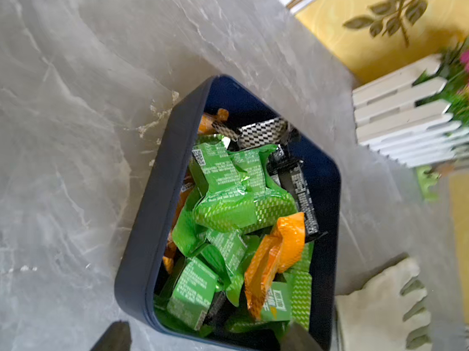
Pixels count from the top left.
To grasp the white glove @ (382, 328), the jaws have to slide right.
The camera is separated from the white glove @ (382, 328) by 389mm.
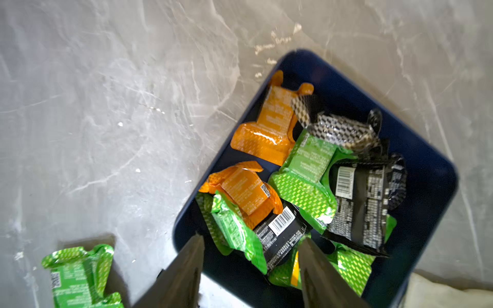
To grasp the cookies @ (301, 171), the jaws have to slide right.
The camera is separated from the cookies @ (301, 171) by 170mm.
